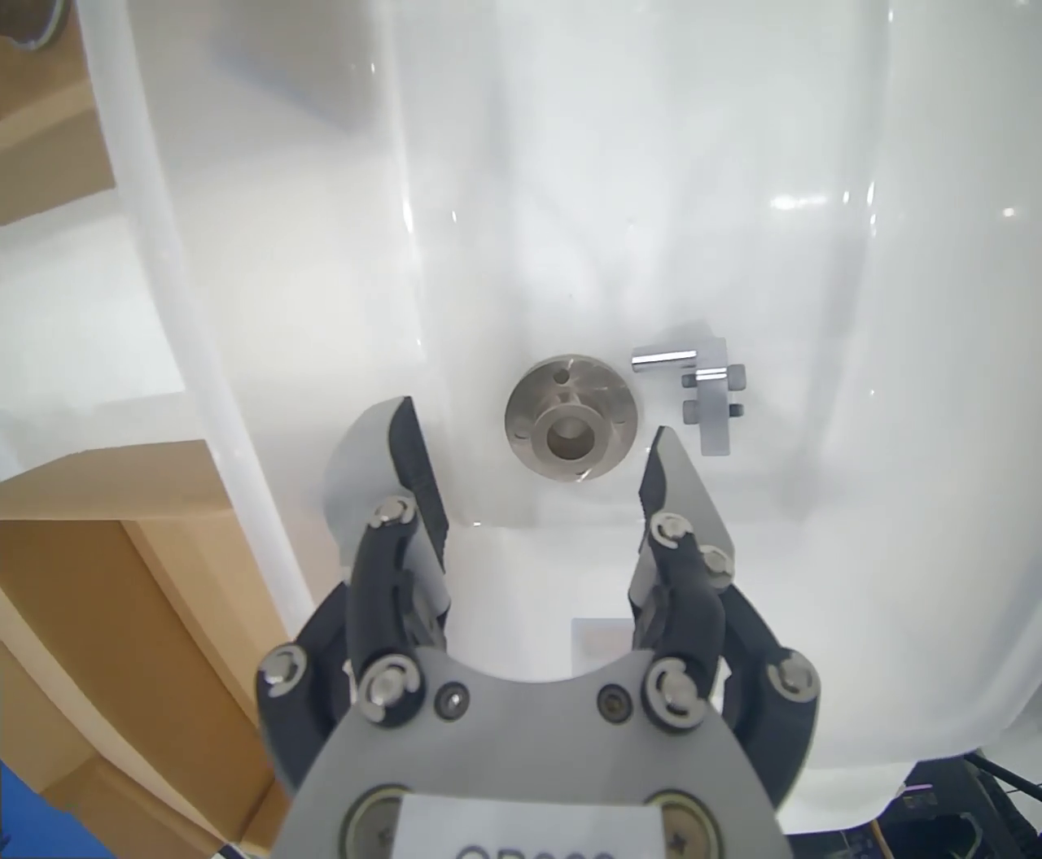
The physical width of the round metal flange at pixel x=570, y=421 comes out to 5.2 cm.
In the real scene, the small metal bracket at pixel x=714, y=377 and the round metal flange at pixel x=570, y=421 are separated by 5.4 cm, point to point.
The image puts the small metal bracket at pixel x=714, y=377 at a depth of 13.8 cm.
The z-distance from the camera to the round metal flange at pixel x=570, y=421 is 15.2 cm.
